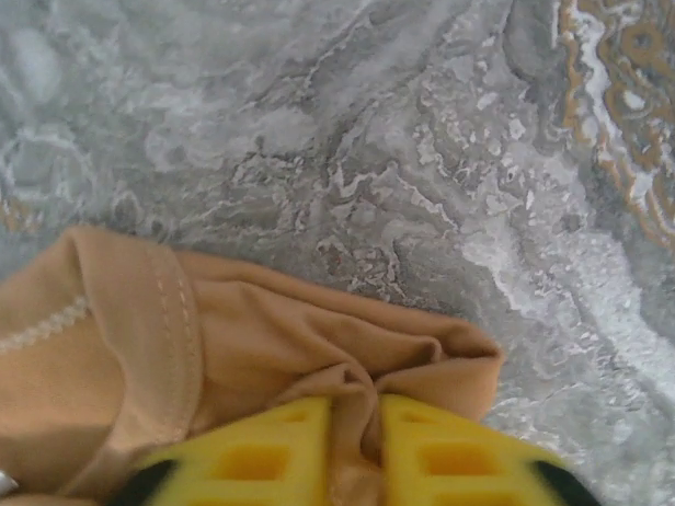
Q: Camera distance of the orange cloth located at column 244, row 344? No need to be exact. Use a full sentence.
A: From the viewpoint of this photo, the orange cloth located at column 244, row 344 is 0.08 m away.
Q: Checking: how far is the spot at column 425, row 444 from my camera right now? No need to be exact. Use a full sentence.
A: From the lens, the spot at column 425, row 444 is about 0.07 m away.
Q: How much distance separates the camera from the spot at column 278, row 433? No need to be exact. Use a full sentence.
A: The spot at column 278, row 433 is at a depth of 0.07 m.
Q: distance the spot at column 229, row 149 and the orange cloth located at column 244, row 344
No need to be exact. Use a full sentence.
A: The 3D distance between the spot at column 229, row 149 and the orange cloth located at column 244, row 344 comes to 0.04 m.
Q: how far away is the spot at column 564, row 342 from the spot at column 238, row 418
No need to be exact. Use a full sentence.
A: The spot at column 238, row 418 and the spot at column 564, row 342 are 0.07 m apart.
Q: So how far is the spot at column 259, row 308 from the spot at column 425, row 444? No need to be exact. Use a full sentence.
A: As the crow flies, the spot at column 259, row 308 to the spot at column 425, row 444 is 0.04 m.
